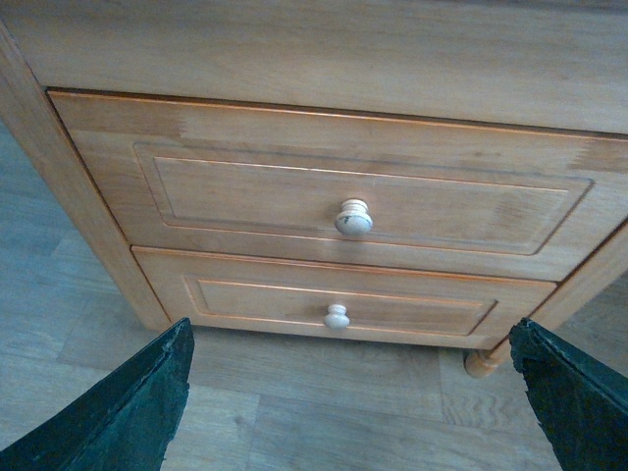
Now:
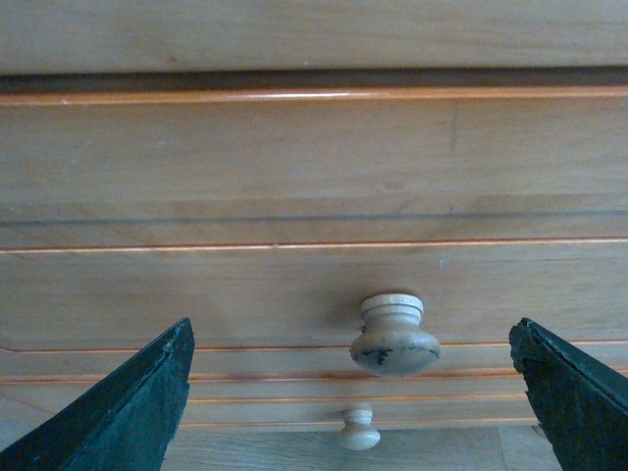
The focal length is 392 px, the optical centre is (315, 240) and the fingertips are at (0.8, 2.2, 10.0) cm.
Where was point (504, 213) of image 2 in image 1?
[393, 162]
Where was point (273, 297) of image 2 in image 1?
[304, 197]
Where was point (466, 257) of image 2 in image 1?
[383, 182]
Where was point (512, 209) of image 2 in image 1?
[396, 160]
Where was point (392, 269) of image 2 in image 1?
[353, 185]
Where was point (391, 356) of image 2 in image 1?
[350, 220]
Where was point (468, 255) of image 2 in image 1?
[383, 181]
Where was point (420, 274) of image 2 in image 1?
[365, 190]
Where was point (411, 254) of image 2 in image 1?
[361, 178]
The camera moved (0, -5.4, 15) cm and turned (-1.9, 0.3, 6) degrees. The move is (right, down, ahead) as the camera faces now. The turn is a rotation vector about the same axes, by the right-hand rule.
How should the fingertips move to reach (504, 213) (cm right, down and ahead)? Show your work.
Match in image 1: (393, 162)
Lens distortion: small
Corrected for the turn = (393, 162) rotated by (1.9, -0.3, -6) degrees = (382, 141)
Shift in x = 382 - 504 = -122 px
Pixels from centre = 382 - 315 = 67 px
Depth = (focal length * move right - pixels from centre * move ahead) / shift = (392 * 0 - 67 * 15) / (-122) = (0 - 1005) / (-122) = -1005 / (-122) = 8.2 cm
Right of the camera = (x - centre x) * depth / focal length = (504 - 315) * 8.2 / 392 = 4.0 cm
Down from the camera = (y - centre y) * depth / focal length = (213 - 240) * 8.2 / 392 = -0.6 cm
Offset = (right, down, depth) - fingertips = (4.0, -0.6, 8.2) - (0.8, 2.2, 10.0) = (3.2, -2.8, -1.8) cm
Between the fingers? no
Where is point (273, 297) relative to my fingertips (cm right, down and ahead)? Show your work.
Match in image 1: (304, 197)
Lens distortion: small
Corrected for the turn = (304, 197) rotated by (1.9, -0.3, -6) degrees = (297, 185)
Shift in y = 185 - 297 = -112 px
Pixels from centre = 185 - 240 = -55 px
Depth = (focal length * move down - pixels from centre * move ahead) / shift = (392 * (-5.4) - (-55) * 15) / (-112) = (-2116.8 - (-825)) / (-112) = -1291.8 / (-112) = 11.5 cm
Right of the camera = (x - centre x) * depth / focal length = (273 - 315) * 11.5 / 392 = -1.2 cm
Down from the camera = (y - centre y) * depth / focal length = (297 - 240) * 11.5 / 392 = 1.7 cm
Offset = (right, down, depth) - fingertips = (-1.2, 1.7, 11.5) - (0.8, 2.2, 10.0) = (-2.0, -0.5, 1.5) cm
Between the fingers? no
